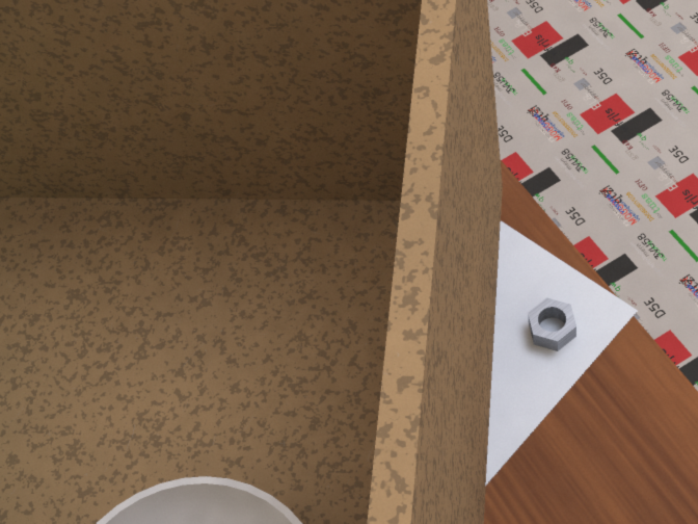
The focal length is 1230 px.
1. Depth estimate for the spot at (419, 98), please. Use cm.
34.8 cm
2. Depth estimate for the nut near (552, 311), please. Use cm.
54.6 cm
3. Depth estimate for the spot at (503, 6), please. Use cm.
172.3 cm
